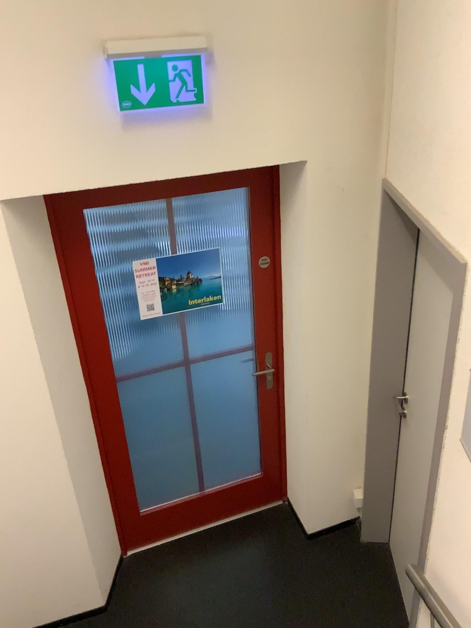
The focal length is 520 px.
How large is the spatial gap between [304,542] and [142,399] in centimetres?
124

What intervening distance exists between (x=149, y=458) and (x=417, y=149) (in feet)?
6.96

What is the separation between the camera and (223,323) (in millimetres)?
2684

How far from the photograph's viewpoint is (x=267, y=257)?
256 centimetres

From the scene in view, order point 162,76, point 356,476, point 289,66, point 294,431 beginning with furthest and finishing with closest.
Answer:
1. point 356,476
2. point 294,431
3. point 289,66
4. point 162,76

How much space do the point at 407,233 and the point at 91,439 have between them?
1.71m

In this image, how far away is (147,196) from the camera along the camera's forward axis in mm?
2258

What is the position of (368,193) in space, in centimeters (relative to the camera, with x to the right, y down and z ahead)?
(57, -49, 224)

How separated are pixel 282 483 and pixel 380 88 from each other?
2261mm

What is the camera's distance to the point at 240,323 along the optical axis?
2721 mm

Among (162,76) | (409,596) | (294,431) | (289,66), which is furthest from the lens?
(294,431)

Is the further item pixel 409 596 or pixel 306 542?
pixel 306 542

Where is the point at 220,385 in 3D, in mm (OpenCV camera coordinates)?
(-74, 422, 2828)

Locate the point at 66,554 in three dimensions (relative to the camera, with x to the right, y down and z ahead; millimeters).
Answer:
(-785, 1155, 2439)

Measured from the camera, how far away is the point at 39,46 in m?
1.63

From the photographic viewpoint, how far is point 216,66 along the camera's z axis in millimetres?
1826

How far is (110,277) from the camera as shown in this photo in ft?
7.76

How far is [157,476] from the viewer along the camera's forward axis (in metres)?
3.20

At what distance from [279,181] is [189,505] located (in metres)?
1.91

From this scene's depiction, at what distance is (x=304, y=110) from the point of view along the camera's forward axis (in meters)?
2.00

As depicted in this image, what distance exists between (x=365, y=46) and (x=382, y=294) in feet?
3.31

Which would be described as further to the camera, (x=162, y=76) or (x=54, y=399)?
(x=54, y=399)

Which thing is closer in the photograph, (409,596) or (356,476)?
(409,596)
